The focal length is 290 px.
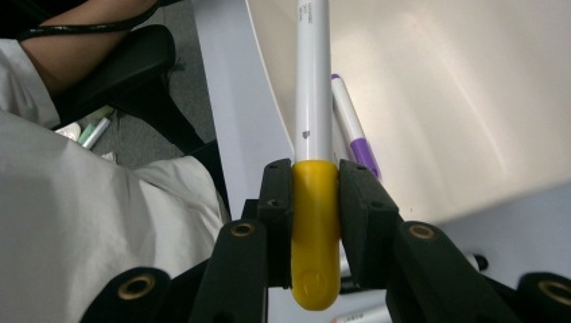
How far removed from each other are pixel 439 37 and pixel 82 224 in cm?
47.8

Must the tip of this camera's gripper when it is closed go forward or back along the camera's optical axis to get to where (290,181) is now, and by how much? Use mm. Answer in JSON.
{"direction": "back", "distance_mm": 24}

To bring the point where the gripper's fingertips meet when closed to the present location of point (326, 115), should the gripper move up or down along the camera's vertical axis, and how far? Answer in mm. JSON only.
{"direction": "up", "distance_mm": 24}

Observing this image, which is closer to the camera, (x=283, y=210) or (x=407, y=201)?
(x=283, y=210)

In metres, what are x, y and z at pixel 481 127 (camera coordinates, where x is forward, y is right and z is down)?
(0.281, 0.190, -0.033)

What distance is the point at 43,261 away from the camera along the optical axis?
32.9 centimetres

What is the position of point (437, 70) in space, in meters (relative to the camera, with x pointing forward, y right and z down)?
(0.307, 0.160, -0.096)

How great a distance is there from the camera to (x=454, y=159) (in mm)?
282

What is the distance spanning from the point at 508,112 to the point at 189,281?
12.26 inches

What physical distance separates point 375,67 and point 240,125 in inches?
7.00

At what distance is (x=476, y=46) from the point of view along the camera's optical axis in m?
0.290

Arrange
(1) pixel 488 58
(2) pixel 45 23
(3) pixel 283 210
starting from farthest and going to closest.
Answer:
(2) pixel 45 23 > (1) pixel 488 58 > (3) pixel 283 210

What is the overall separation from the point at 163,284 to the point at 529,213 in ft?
1.028

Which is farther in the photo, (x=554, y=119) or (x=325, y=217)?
(x=554, y=119)

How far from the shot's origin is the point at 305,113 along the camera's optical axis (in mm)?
107

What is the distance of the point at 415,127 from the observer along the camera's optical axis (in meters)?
0.302

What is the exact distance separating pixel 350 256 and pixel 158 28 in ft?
1.538

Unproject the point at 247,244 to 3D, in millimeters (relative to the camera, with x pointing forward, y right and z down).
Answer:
(64, -8, 18)

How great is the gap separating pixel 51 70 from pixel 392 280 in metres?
0.518

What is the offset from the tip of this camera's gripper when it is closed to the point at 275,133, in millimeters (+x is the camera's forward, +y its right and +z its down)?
(248, -21, -40)

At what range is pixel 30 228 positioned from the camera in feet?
1.092

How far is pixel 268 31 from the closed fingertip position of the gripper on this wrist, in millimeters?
201

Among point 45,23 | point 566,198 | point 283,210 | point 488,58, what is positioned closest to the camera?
point 283,210

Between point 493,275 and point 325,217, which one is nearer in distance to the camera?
point 325,217

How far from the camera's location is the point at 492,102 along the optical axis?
28.0 centimetres

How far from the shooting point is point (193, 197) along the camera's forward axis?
0.460m

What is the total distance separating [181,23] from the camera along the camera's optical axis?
148.9cm
